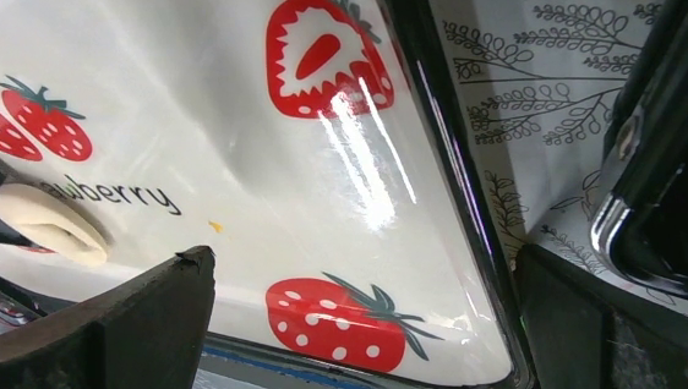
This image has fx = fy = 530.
In this photo, does the surface at 39,142 lie less than 0.4 m from the point the shot was taken from? Write 1 for yes and 0 for no.
1
In this photo, does the surface at 444,20 lie less than 0.051 m from the point the shot was taken from? Write 1 for yes and 0 for no.
0
In this photo, does the surface at 257,370 lie less than 0.16 m from the point the shot was taken from? Write 1 for yes and 0 for no.
0
In this photo, does the surface at 126,18 lie less than 0.057 m from the point the shot was taken from? Write 1 for yes and 0 for no.
0
